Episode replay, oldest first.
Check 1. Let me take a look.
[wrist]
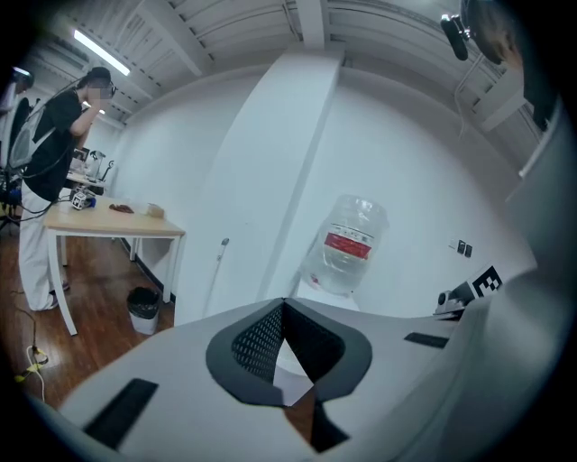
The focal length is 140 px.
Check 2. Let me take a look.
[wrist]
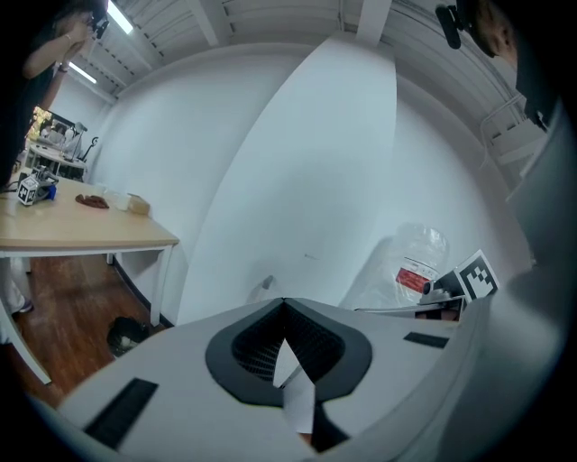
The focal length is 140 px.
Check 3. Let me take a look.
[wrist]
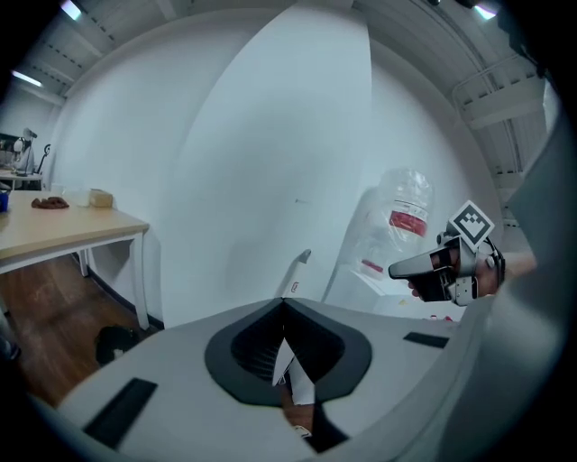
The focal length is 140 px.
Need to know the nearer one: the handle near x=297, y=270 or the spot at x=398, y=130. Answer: handle near x=297, y=270
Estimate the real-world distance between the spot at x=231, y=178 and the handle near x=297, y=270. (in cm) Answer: 31.6
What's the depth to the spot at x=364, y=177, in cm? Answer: 62.2
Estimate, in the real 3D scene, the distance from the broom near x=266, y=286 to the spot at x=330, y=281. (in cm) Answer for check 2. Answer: 20.4
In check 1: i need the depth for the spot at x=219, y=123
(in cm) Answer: 105.4
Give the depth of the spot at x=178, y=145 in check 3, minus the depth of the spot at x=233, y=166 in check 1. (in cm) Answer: -38.0
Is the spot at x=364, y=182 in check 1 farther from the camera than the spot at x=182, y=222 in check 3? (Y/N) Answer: Y
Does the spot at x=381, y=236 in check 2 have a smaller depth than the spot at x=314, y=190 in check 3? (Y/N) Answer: N
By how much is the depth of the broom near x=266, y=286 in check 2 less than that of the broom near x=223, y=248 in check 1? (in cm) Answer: 24.7
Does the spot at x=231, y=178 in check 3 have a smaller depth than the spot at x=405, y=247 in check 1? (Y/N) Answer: Y
